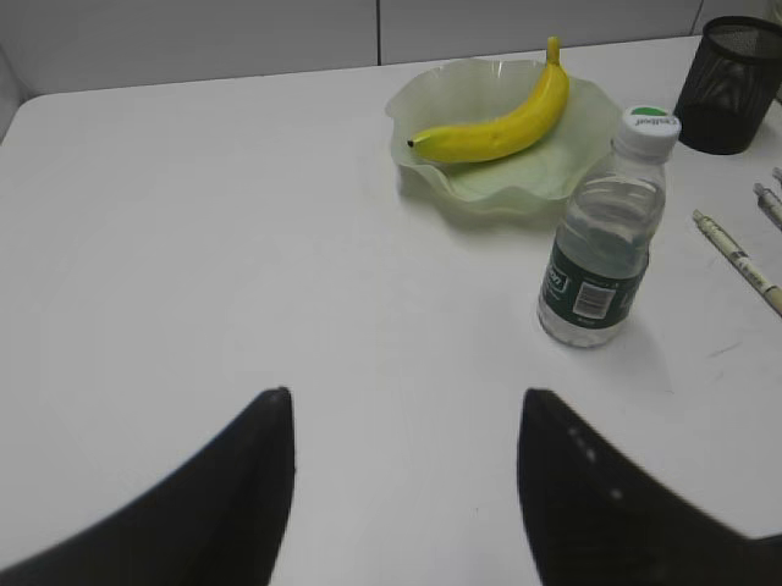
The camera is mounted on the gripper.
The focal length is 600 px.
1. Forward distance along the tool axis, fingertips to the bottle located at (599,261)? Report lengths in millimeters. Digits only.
240
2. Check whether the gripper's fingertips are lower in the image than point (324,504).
no
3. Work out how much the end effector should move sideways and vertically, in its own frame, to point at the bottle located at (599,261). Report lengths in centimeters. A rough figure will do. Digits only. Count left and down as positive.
[-12, 5]
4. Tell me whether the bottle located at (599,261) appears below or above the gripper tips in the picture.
above
